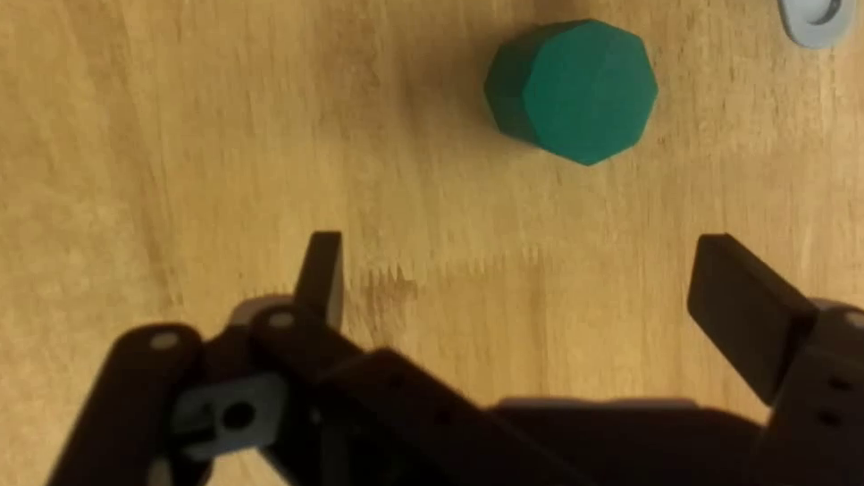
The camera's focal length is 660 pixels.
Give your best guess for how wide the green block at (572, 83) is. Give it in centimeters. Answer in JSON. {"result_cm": 4.9}
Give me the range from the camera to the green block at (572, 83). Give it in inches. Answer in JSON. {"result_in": 6.9}
